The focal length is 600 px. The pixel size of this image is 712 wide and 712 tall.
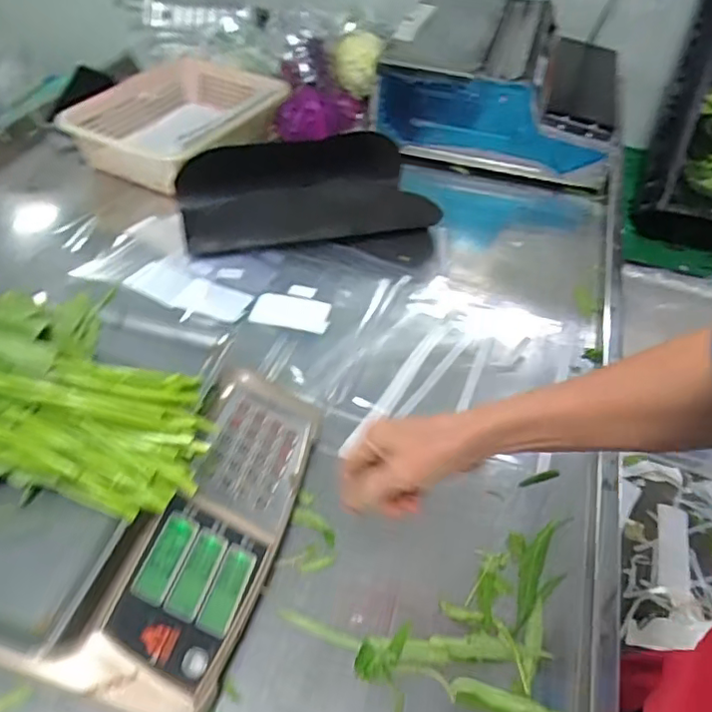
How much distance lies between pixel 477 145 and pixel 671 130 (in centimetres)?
48.7

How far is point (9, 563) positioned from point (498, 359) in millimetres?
576

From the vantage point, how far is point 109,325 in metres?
0.601

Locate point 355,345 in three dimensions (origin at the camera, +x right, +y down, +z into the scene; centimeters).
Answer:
(-0.1, -1.3, 77.5)

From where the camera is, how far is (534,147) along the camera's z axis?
1.042 m

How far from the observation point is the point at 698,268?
123.0 cm

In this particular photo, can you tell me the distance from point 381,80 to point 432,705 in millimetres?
891

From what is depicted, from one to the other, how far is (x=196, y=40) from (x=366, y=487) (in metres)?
1.043

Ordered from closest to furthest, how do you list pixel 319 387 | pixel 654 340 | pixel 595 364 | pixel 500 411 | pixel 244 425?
pixel 500 411
pixel 244 425
pixel 319 387
pixel 595 364
pixel 654 340

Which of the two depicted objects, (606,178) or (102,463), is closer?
(102,463)

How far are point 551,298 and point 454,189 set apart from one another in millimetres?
304

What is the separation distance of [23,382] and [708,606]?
4.854 feet

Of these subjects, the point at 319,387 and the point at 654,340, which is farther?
the point at 654,340

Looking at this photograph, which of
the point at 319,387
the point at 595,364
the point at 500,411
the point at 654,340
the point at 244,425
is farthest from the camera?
the point at 654,340

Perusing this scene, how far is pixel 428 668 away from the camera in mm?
498

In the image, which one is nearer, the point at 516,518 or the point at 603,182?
the point at 516,518

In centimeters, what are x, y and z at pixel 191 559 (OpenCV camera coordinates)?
(-14.0, 17.4, 50.0)

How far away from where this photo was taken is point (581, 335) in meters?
0.811

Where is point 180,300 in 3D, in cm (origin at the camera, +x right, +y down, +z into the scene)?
(-23.4, -7.4, 79.4)

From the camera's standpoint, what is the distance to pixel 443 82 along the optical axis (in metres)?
0.974

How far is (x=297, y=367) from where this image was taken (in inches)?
28.22

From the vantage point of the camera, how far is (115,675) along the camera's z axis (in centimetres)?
42.4

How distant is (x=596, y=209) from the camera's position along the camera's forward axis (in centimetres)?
107.2
